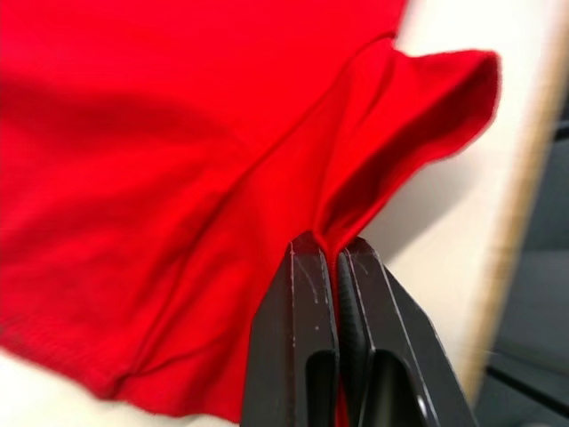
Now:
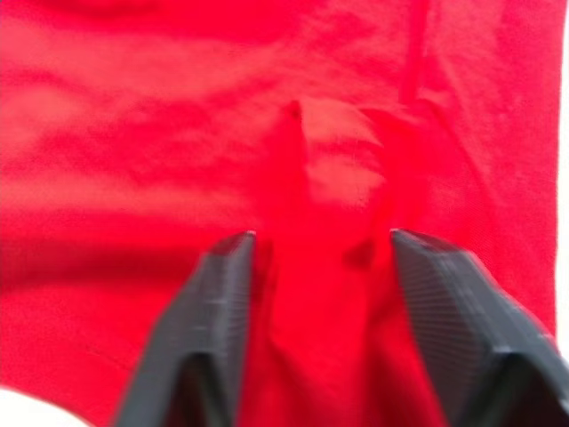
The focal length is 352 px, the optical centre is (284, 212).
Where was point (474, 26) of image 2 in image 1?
out of view
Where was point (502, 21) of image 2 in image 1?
out of view
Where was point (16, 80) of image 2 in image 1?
out of view
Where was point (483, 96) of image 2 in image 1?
out of view
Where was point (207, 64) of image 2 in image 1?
out of view
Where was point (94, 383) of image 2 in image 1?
out of view
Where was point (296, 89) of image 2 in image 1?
out of view
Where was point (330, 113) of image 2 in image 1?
out of view
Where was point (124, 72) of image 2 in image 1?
out of view
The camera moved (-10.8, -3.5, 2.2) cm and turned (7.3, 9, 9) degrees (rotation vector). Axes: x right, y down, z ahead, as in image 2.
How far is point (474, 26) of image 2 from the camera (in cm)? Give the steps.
Same point in image 1: out of view, so can't triangulate
Estimated depth ≈ 12.5 cm
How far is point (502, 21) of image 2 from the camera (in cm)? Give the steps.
Same point in image 1: out of view, so can't triangulate
Estimated depth ≈ 12.6 cm
